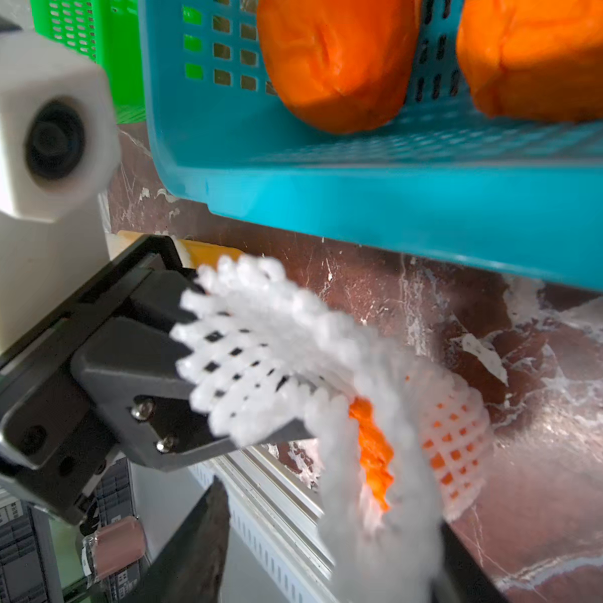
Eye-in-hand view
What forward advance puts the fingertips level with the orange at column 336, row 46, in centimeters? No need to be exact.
Around 9 cm.
